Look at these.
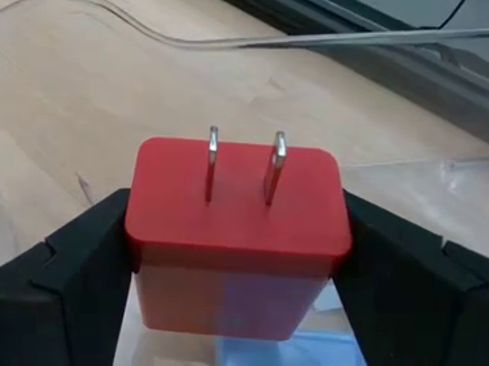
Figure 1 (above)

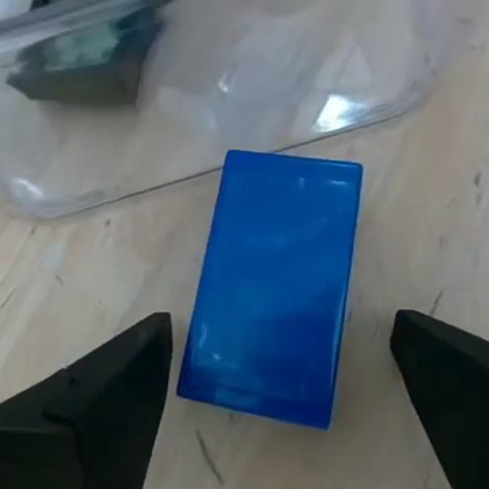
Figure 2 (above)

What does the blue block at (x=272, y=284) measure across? 3.4 centimeters
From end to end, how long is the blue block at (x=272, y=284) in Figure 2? 6.2 centimeters
